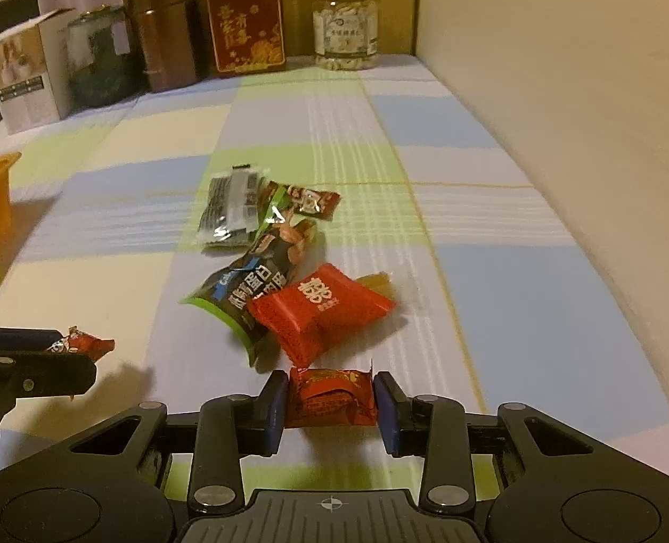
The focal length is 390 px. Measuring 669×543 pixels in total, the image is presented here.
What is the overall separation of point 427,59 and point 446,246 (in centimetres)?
46.9

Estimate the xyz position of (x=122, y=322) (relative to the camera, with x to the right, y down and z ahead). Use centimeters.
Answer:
(-13.0, 3.1, 21.9)

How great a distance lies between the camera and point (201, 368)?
0.645 feet

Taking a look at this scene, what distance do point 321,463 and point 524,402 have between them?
105 mm

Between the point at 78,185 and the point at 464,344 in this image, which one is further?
the point at 78,185

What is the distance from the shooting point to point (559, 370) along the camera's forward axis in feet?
0.62

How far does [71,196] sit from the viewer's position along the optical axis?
33.4 centimetres

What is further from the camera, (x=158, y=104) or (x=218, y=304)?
(x=158, y=104)

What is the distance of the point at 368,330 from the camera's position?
0.21 metres

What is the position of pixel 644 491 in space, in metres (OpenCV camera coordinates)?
(0.055, 0.038, 0.046)

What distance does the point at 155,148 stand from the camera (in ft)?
1.29

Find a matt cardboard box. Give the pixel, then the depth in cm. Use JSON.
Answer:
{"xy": [30, 72], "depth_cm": 44.1}

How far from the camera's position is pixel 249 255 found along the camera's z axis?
21.3 centimetres

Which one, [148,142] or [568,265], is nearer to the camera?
[568,265]

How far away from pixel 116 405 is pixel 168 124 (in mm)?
378

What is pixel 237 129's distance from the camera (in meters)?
0.41

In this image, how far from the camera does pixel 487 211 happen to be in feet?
0.96

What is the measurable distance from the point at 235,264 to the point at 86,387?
0.10 meters
